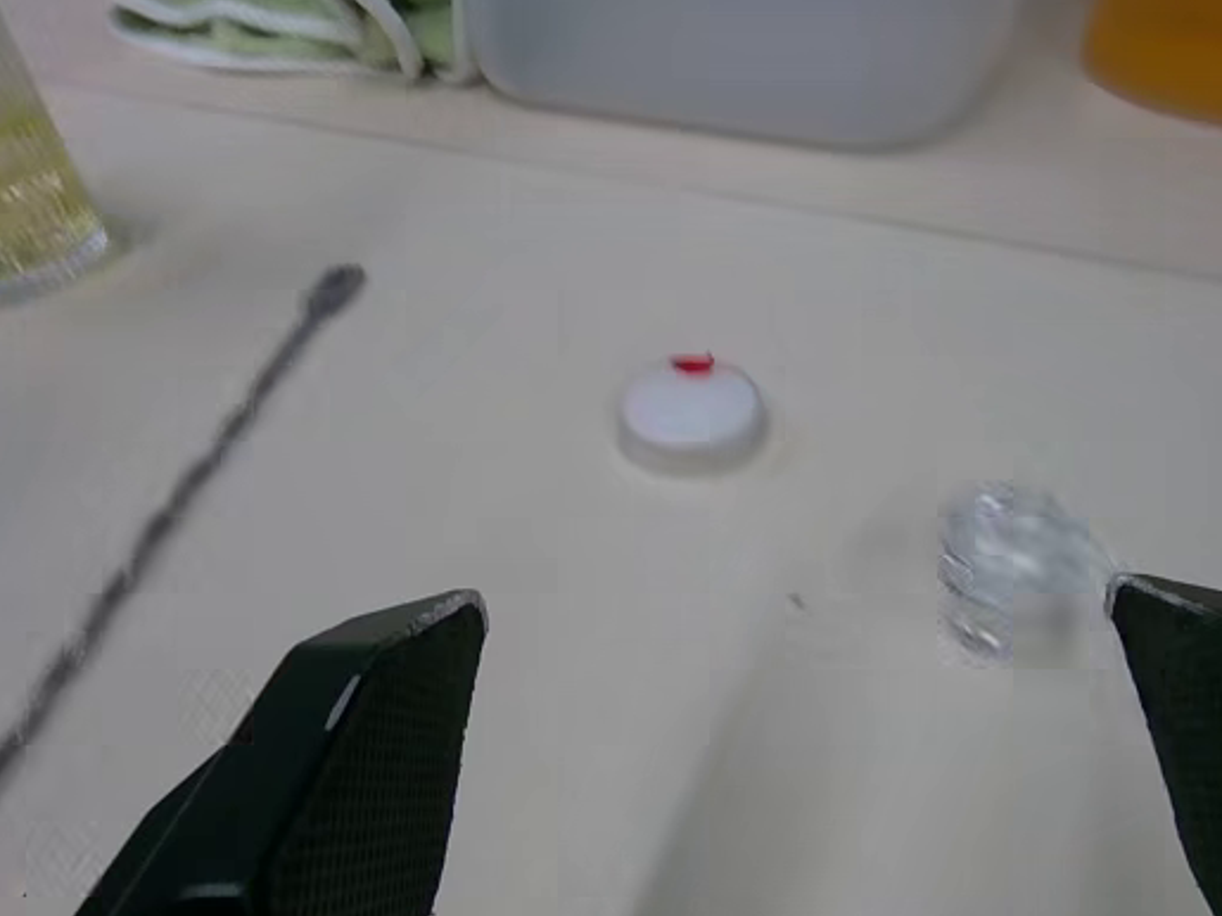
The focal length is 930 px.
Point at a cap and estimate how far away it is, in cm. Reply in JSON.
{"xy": [691, 411], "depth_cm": 24.7}
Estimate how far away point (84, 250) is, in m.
0.317
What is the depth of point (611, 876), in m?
0.167
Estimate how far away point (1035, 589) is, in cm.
19.1
